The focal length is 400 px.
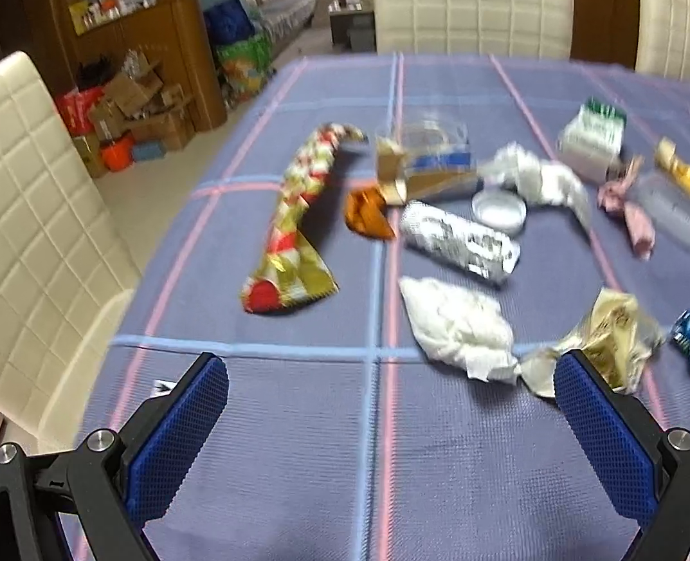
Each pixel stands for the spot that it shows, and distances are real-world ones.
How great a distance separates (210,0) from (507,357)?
111.76 inches

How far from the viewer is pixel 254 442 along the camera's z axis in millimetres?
186

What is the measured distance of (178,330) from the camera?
0.788 ft

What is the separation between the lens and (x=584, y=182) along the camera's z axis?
11.41 inches

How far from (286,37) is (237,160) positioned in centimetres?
354.1

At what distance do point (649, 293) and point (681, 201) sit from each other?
135mm

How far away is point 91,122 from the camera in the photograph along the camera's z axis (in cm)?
185.6

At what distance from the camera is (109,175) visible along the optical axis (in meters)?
2.055

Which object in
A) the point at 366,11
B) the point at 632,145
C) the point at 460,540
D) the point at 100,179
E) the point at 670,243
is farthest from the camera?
the point at 366,11

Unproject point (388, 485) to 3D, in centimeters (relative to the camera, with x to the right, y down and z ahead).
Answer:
(1.7, 9.4, 16.4)

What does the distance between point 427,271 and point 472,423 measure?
0.103 metres

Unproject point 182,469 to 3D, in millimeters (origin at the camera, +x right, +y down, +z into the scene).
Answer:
(-40, 45, 82)

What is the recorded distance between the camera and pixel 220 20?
7.032 ft

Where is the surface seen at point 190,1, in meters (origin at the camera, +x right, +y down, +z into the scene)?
(-0.913, -1.495, 1.673)

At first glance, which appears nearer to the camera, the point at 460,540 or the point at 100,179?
the point at 460,540

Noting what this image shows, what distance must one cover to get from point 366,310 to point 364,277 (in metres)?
0.026

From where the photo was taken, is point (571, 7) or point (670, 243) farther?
point (571, 7)

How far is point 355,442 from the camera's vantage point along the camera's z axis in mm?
180

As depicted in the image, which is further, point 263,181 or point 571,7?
point 571,7

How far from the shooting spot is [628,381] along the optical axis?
160 mm

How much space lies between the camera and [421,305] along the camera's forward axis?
0.208 meters

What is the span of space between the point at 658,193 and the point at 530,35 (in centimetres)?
51.3

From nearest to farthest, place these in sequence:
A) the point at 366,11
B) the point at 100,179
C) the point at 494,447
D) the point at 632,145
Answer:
the point at 494,447, the point at 632,145, the point at 100,179, the point at 366,11
